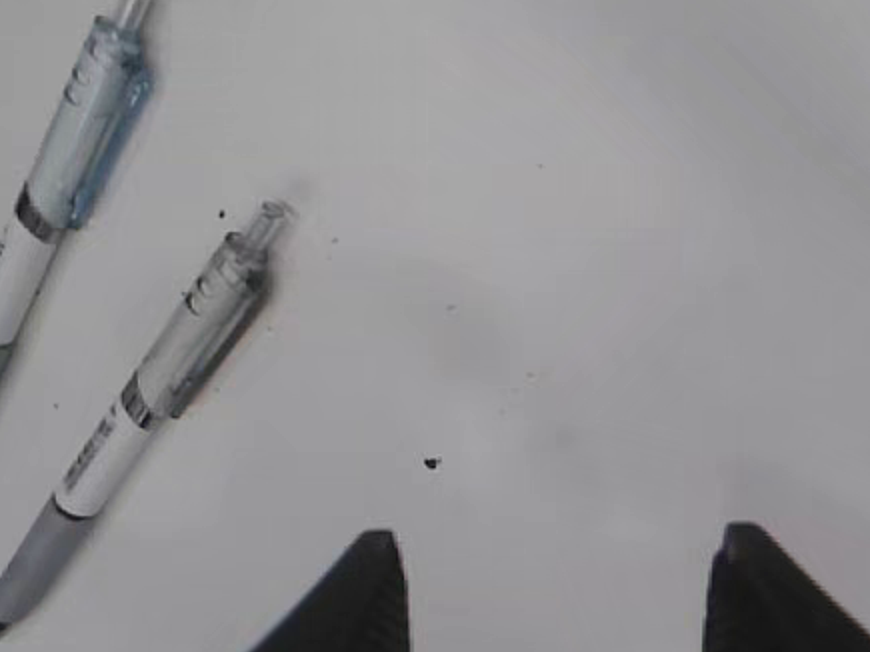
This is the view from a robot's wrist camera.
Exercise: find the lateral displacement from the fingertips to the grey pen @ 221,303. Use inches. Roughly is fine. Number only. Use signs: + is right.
-3

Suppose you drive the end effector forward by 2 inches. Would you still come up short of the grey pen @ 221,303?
Yes.

